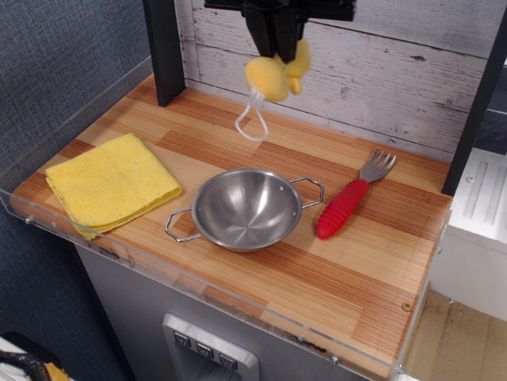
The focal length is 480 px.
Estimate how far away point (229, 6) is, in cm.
32.3
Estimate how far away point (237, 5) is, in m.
0.320
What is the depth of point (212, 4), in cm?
32.5
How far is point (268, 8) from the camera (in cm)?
31.4
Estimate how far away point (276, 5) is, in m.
0.310
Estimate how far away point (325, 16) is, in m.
0.306
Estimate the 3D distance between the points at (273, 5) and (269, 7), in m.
0.004
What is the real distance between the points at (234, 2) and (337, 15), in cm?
6.9
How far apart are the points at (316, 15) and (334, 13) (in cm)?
1.2
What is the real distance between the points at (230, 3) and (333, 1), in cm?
6.8
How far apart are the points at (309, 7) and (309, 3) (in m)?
0.002
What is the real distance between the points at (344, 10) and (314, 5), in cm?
2.0
